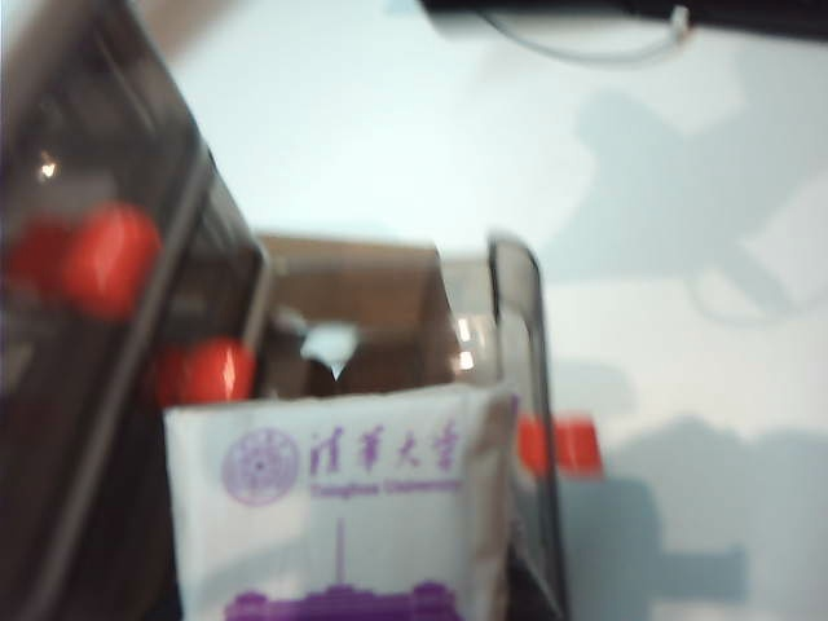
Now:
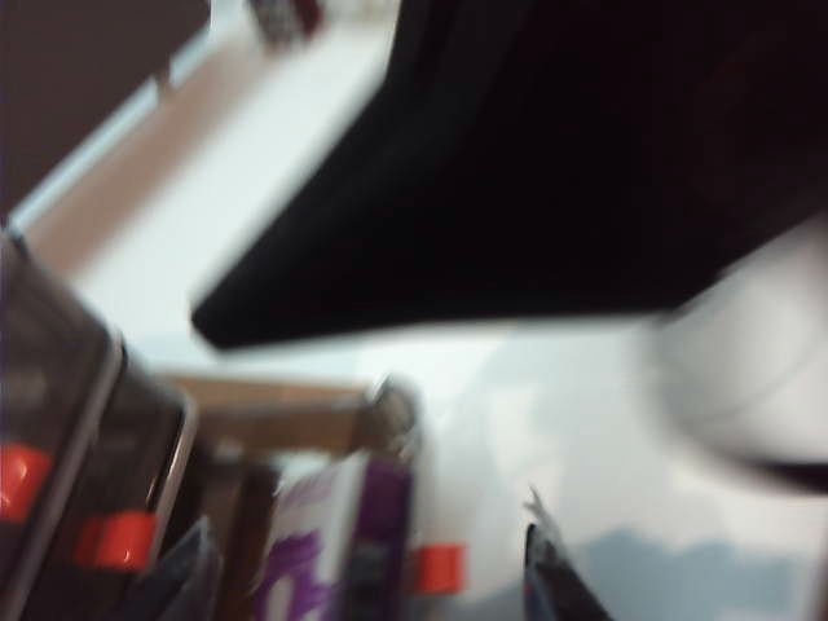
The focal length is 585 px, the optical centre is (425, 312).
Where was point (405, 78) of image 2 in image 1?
moved
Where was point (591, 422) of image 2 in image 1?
[635, 330]
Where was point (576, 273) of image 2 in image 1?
moved
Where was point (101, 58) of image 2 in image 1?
out of view
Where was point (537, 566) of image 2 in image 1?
on the gripper
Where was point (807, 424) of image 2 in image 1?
out of view
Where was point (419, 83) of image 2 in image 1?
moved
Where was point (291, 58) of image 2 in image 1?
out of view
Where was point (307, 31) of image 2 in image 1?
out of view
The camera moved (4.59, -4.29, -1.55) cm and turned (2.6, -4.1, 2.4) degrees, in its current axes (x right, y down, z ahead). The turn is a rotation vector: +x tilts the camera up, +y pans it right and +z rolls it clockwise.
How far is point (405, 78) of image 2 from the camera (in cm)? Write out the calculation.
Match in image 1: it moved, so can't triangulate
Depth by eye ≈ 8.6 cm
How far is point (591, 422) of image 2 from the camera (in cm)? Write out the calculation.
Match in image 1: (635, 330)
Lens distortion: small
Corrected for the turn = (635, 330) rotated by (-2.6, 4.1, -2.4) degrees = (685, 348)
Parallax in x = 685 - 591 = 94 px
Pixels from centre = 685 - 425 = 260 px
Depth = (focal length × move right - pixels from centre × move ahead) / parallax = (585 × 4.59 - 260 × (-1.55)) / 94 = (2685.15 - (-403)) / 94 = 3088.15 / 94 = 32.9 cm
